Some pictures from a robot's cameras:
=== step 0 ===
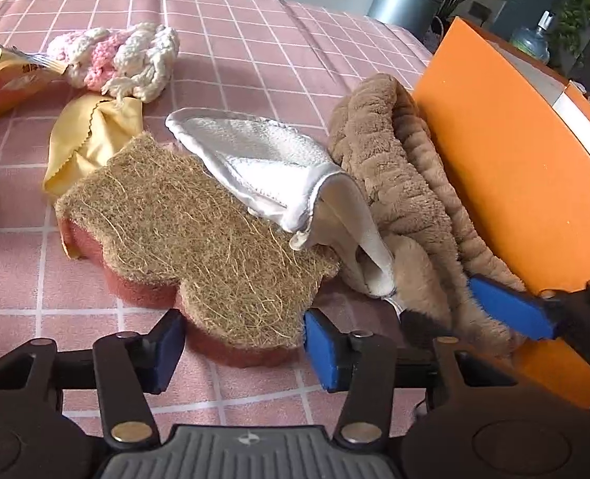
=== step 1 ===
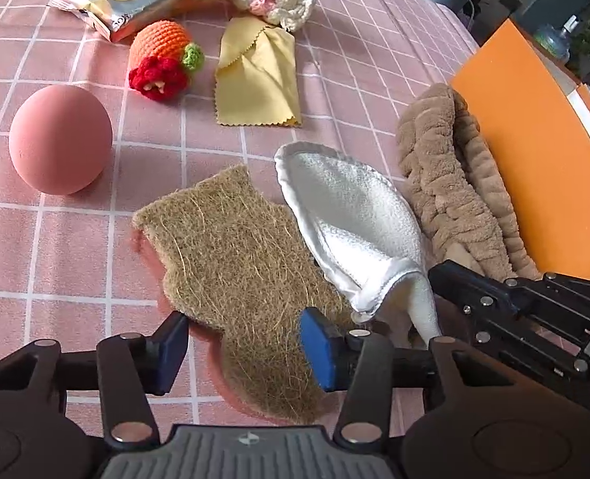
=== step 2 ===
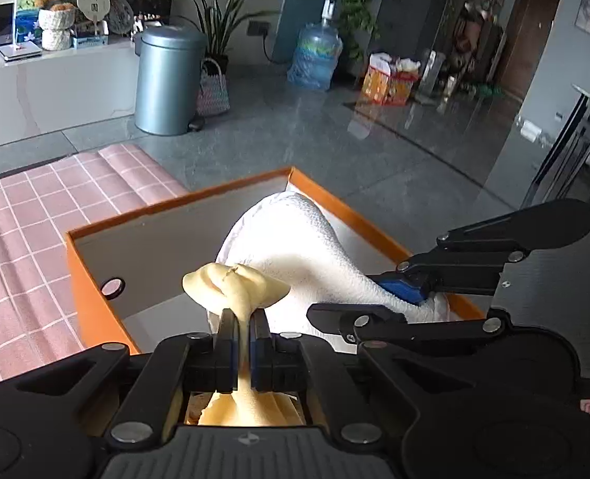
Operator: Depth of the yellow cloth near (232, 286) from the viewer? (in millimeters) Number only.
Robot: 132
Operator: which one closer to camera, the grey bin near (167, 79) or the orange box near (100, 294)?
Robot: orange box
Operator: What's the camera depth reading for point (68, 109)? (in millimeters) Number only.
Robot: 1220
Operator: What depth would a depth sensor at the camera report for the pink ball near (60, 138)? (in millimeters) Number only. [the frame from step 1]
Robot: 146
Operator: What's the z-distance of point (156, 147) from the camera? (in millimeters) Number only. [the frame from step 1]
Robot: 211
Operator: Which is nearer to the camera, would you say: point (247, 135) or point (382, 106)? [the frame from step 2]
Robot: point (247, 135)
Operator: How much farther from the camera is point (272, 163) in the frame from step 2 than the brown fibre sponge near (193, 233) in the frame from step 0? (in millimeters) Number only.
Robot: 1287
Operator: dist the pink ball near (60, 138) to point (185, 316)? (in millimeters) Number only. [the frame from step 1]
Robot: 98
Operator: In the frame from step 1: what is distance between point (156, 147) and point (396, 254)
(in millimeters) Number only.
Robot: 154
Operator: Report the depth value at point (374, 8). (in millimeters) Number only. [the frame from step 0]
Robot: 1310
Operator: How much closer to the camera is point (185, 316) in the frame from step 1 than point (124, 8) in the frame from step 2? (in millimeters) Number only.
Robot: 1179
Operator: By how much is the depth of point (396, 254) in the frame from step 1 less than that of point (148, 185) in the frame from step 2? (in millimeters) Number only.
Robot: 223
